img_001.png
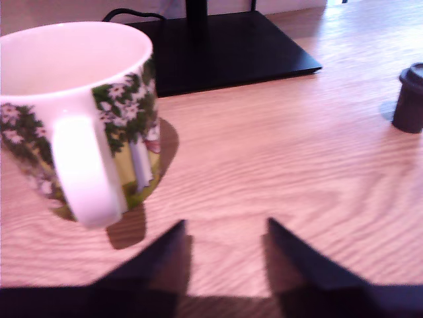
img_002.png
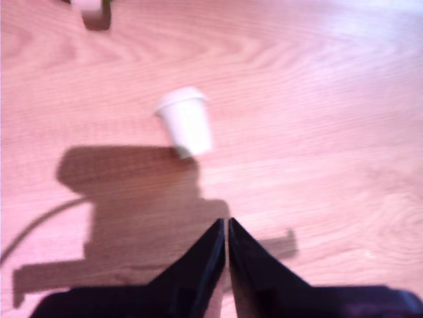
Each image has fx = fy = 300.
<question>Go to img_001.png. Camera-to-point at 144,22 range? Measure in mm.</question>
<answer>I'd say 389 mm.</answer>
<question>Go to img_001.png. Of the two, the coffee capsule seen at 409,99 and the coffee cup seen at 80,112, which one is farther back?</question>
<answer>The coffee capsule.</answer>
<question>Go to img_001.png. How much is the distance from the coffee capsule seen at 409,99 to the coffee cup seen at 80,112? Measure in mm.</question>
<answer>roughly 206 mm</answer>
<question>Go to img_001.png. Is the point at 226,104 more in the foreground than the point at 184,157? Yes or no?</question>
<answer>no</answer>
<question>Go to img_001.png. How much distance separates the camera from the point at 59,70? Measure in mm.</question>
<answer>Depth: 176 mm.</answer>
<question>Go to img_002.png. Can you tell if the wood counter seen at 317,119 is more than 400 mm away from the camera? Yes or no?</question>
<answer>no</answer>
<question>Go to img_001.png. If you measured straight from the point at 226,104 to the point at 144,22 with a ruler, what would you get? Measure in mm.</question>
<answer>roughly 211 mm</answer>
